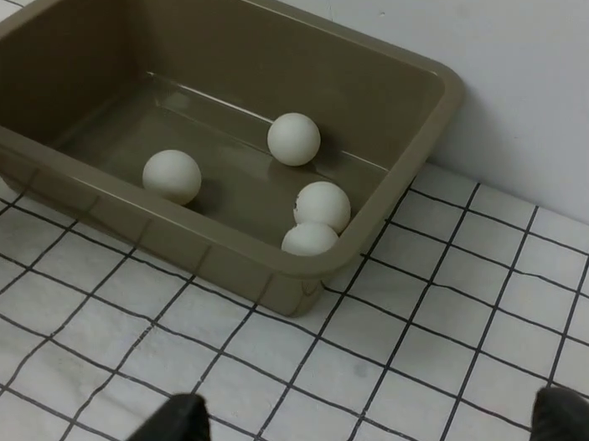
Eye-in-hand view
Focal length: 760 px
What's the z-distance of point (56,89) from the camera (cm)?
It's 58.4cm away.
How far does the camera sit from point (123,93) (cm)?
About 64.0cm from the camera.
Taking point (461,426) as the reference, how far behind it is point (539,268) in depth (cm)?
It's 9.1cm deeper.
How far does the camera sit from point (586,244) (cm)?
About 55.0cm from the camera.
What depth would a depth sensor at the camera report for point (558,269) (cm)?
The camera is 53.2cm from point (558,269).
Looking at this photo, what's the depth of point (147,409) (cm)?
Its depth is about 44.2cm.
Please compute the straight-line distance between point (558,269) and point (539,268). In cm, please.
Approximately 1.4cm.
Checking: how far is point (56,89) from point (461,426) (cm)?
Approximately 37.9cm.
